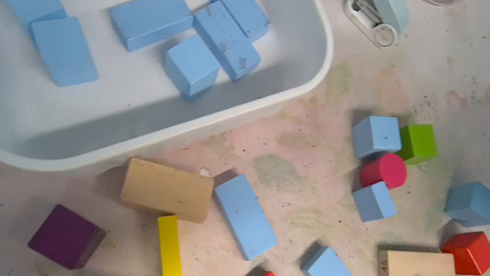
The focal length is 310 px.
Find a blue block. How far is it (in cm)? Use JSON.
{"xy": [254, 236], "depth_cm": 24.2}
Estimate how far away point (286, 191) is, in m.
0.273
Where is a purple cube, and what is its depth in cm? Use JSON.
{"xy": [66, 240], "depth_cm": 19.3}
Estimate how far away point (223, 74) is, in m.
0.273
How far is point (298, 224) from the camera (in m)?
0.271
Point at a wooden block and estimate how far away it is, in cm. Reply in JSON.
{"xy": [160, 189], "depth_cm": 21.4}
